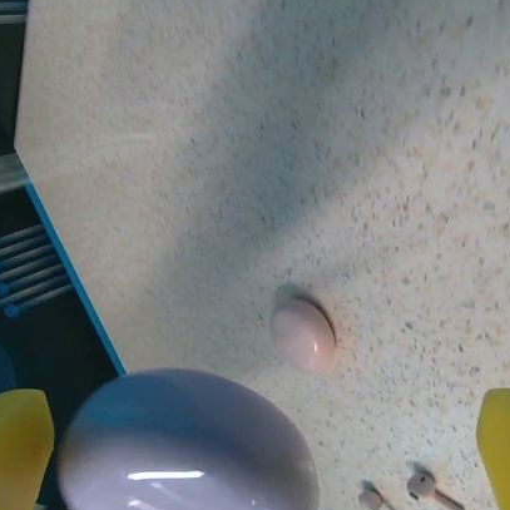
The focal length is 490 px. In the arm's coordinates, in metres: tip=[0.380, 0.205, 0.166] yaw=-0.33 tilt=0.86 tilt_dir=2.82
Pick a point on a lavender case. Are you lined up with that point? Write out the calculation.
Lavender case: at (186, 452)
Where the gripper would land if lowered straight down: (263, 414)
Error right in the image ≈ 0.002 m
Error up in the image ≈ 0.005 m (measured parallel to the ground, though from here the point appears below the landing spot)
Image right, in the arm's axes = (cos(yaw), sin(yaw)) = (cos(-0.33), sin(-0.33)) = (0.946, -0.324)
Image up, in the arm's axes = (-sin(yaw), cos(yaw)) = (0.324, 0.946)
Move = error right * image right + error up * image up = 0.002 * (0.946, -0.324) + 0.005 * (0.324, 0.946) = (0.004, 0.004) m
New position = tip + move = (0.380, 0.205) + (0.004, 0.004) = (0.384, 0.209) m
Distance to move = sqrt(0.004^2 + 0.004^2) = 0.006 m
Lined up (within 0.02 m)? 0.006 < 0.02, so yes
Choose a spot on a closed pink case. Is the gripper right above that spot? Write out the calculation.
Closed pink case: at (302, 335)
Where the gripper would land if lowered straight down: (263, 414)
Error right in the image ≈ -0.120 m (measured parallel to the ground, though from here the point appears right of the landing spot)
Error up in the image ≈ -0.125 m (measured parallel to the ground, though from here the point appears above the landing spot)
Image right, in the arm's axes = (cos(yaw), sin(yaw)) = (cos(-0.33), sin(-0.33)) = (0.946, -0.324)
Image up, in the arm's axes = (-sin(yaw), cos(yaw)) = (0.324, 0.946)
Move = error right * image right + error up * image up = -0.120 * (0.946, -0.324) + (-0.125) * (0.324, 0.946) = (-0.154, -0.079) m
New position = tip + move = (0.380, 0.205) + (-0.154, -0.079) = (0.226, 0.126) m
Distance to move = sqrt((-0.154)^2 + (-0.079)^2) = 0.173 m
Lined up (within 0.02 m)? 0.173 >= 0.02, so no
